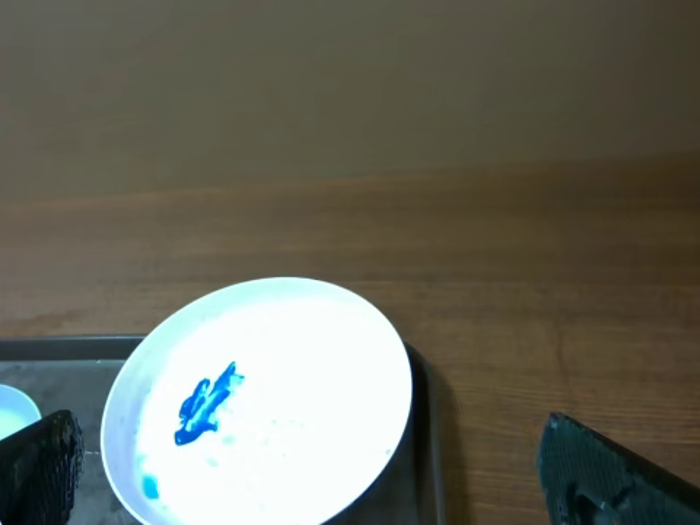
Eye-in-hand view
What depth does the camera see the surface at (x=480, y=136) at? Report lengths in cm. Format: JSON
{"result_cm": 57.0}
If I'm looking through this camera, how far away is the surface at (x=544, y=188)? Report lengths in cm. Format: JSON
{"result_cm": 52.1}
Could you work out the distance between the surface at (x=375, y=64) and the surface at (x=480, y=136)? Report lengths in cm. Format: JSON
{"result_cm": 14.9}
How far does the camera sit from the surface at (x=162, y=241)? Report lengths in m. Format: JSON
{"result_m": 0.519}
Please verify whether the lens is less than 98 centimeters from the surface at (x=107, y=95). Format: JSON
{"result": true}
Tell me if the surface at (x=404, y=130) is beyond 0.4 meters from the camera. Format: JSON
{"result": true}
